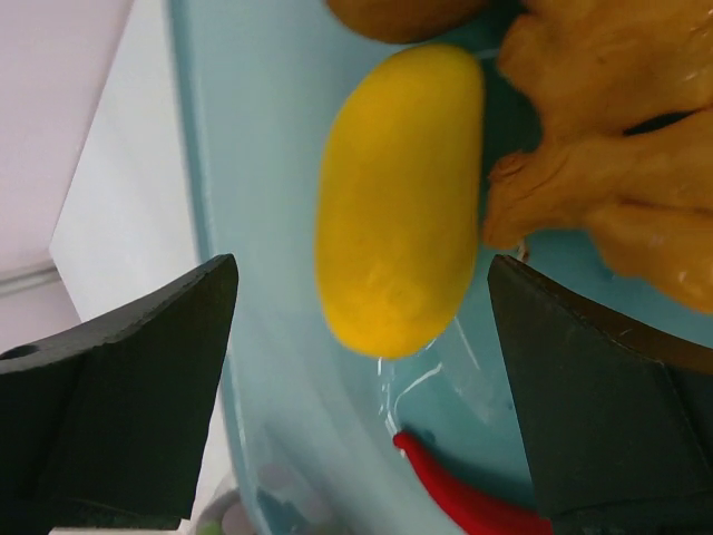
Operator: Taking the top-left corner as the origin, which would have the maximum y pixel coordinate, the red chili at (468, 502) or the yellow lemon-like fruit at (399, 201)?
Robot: the red chili
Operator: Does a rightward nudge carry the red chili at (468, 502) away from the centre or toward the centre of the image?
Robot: away from the centre
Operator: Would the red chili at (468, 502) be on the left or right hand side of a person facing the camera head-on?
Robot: left
